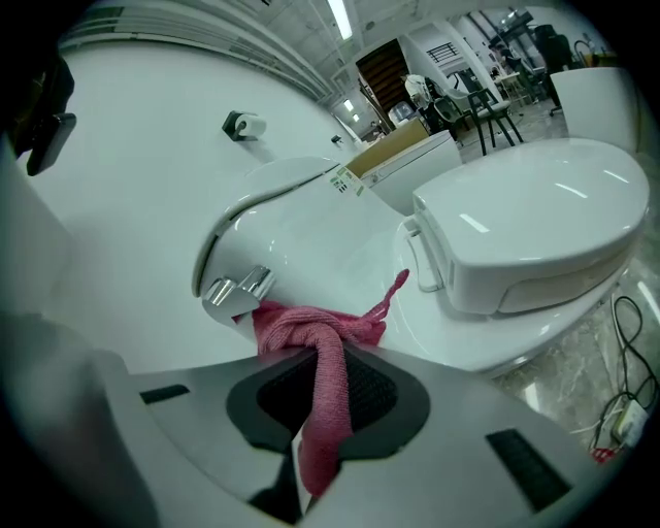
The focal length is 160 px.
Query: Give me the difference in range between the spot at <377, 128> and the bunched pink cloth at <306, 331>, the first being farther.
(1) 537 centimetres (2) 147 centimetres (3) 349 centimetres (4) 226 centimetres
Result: 3
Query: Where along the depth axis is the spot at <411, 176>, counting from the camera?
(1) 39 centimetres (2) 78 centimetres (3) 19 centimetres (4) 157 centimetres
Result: 2
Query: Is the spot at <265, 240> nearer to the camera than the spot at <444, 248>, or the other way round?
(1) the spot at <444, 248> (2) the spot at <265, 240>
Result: 2
